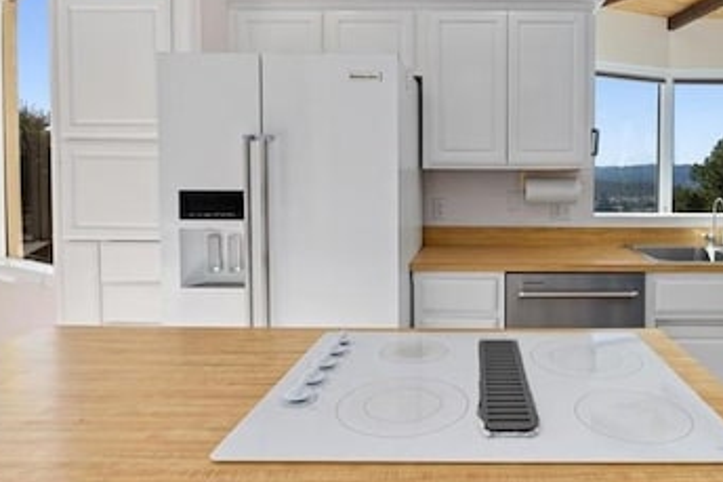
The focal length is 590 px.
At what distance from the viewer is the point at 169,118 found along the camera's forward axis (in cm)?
251

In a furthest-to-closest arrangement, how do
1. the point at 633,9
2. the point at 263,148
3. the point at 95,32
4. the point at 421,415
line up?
1. the point at 633,9
2. the point at 95,32
3. the point at 263,148
4. the point at 421,415

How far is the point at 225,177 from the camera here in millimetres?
2501

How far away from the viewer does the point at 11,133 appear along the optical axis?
3.87 m

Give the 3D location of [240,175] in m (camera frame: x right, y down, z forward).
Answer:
(-0.46, -0.27, 2.48)

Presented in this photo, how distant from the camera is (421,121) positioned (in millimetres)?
2977

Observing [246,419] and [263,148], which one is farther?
[263,148]

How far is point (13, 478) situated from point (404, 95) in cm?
195

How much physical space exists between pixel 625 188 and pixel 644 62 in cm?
130

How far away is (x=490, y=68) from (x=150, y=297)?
1.95 metres

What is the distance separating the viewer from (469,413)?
100 centimetres

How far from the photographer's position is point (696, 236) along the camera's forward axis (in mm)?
2971

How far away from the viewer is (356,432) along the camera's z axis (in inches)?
37.9

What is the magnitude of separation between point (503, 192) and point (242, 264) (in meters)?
1.45

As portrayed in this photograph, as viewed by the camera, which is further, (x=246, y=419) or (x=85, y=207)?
(x=85, y=207)

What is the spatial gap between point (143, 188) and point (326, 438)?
228 cm

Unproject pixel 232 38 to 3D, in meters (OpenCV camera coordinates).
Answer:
(-0.63, -1.03, 3.12)

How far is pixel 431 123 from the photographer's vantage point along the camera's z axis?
2.97m

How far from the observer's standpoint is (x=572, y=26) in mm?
2793

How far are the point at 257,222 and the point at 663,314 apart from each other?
177cm

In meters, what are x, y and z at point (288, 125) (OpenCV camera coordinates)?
(-0.27, -0.47, 2.45)

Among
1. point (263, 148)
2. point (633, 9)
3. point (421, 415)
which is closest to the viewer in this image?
point (421, 415)

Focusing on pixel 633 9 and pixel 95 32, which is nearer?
pixel 95 32
